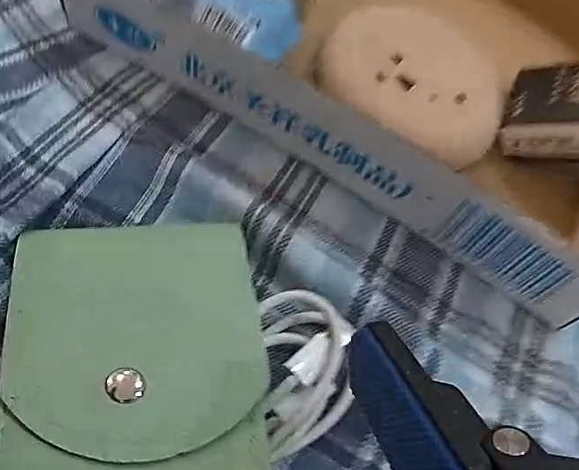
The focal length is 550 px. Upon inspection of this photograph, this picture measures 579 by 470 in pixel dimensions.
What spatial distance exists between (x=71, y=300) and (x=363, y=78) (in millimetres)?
131

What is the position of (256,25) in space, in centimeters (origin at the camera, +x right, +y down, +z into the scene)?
(-1.0, -7.5, 18.7)

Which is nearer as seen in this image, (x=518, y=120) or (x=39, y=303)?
(x=39, y=303)

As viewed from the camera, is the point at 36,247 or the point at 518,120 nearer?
the point at 36,247

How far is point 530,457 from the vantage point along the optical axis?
78 millimetres

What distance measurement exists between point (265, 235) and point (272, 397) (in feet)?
0.167

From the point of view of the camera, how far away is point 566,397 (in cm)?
17.8

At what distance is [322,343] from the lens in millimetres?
157

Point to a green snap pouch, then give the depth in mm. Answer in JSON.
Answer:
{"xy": [132, 386], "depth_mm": 126}

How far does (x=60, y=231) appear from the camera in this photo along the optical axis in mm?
156

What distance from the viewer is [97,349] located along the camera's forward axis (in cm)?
13.2

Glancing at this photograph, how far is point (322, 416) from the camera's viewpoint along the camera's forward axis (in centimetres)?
15.4

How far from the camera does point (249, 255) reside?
17.5cm

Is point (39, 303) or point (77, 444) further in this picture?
point (39, 303)

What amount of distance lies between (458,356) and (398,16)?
14.1 centimetres

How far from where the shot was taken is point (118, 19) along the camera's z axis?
0.185 m

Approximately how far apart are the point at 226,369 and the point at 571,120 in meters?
0.159

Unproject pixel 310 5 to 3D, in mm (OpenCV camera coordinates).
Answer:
(13, -100, 229)
